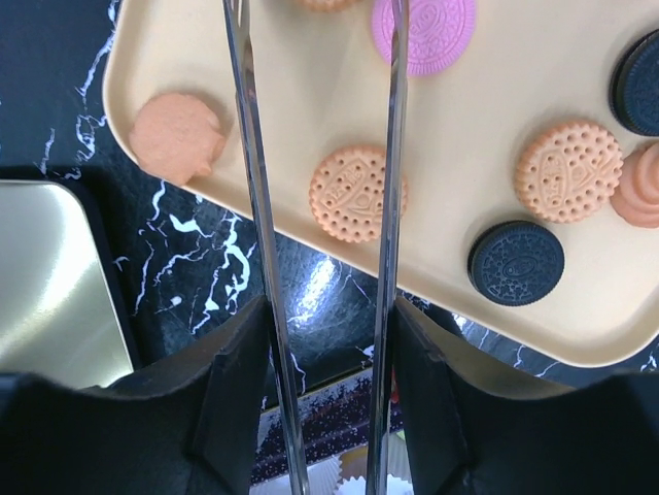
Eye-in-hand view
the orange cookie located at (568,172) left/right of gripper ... right
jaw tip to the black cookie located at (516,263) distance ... 11 cm
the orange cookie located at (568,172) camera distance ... 19 cm
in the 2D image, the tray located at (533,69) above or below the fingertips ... above
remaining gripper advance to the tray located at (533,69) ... 10 cm
